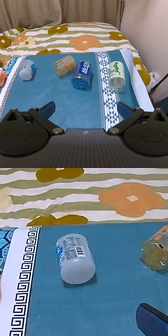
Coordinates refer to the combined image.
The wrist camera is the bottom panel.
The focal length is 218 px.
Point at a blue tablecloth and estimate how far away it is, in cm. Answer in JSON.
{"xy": [85, 317], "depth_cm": 33.4}
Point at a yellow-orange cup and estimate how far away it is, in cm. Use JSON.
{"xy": [163, 248], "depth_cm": 34.5}
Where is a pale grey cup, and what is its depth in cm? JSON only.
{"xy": [75, 258], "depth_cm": 34.6}
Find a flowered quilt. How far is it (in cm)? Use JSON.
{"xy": [41, 192], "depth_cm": 101.0}
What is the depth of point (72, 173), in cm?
108.4
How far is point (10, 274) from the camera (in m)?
0.410
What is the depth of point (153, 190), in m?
0.931
